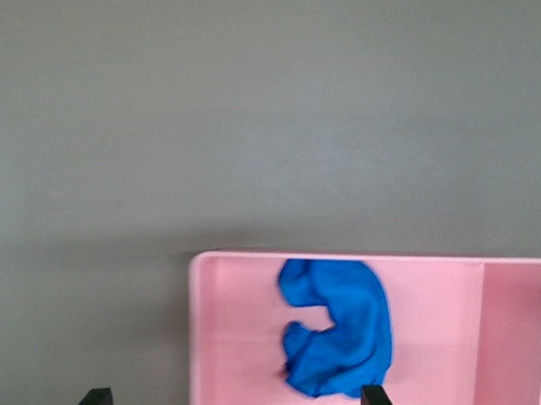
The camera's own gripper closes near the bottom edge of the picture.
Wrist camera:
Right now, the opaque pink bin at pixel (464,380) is 41 cm from the gripper tips.
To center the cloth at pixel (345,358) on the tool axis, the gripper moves 10 cm to the right and 9 cm down.
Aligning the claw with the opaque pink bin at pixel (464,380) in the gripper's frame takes 25 cm to the right and 14 cm down.
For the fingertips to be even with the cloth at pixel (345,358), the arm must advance 25 cm.
